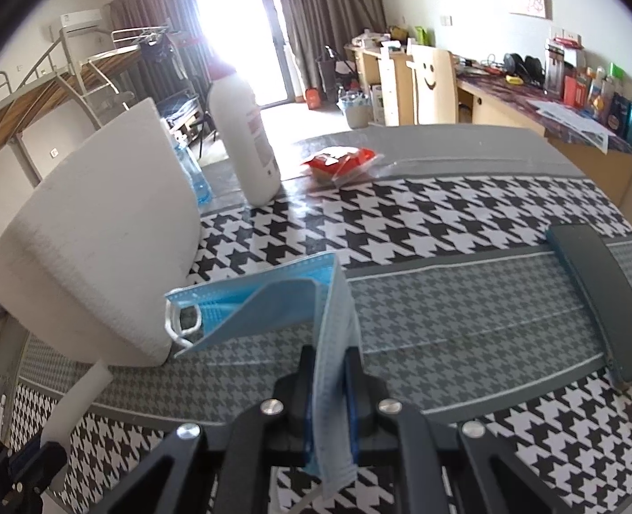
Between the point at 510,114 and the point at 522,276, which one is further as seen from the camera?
the point at 510,114

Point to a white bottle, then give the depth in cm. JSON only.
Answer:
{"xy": [244, 136], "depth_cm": 24.1}

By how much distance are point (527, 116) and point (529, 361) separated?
58.9 centimetres

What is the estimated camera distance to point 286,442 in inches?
2.52

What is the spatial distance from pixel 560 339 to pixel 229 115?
0.330 metres

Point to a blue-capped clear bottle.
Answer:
[193,171]

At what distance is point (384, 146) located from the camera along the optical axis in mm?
344

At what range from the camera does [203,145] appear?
2.870m

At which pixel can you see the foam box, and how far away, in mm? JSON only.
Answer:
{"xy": [101, 265], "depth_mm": 133}

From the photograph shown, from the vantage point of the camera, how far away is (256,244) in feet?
0.839

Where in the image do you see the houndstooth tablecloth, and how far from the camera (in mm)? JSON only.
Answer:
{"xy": [441, 229], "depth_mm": 222}

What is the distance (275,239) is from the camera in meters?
0.255

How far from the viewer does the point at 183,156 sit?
0.303m

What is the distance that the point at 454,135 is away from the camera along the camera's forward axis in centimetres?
34.9

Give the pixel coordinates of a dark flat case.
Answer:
(602,297)

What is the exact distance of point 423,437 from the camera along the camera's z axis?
0.187 ft

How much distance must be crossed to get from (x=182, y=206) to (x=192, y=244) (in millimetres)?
40

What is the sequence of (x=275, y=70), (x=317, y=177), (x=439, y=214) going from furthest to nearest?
(x=275, y=70), (x=317, y=177), (x=439, y=214)

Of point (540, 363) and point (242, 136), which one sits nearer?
point (540, 363)

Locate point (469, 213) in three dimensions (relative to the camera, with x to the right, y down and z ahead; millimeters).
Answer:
(144, -44, 230)

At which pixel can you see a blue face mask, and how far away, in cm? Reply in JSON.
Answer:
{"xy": [283, 302], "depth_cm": 11.4}

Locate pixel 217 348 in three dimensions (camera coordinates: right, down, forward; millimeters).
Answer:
(-74, 66, 186)

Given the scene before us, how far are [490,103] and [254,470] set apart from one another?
85.9 centimetres
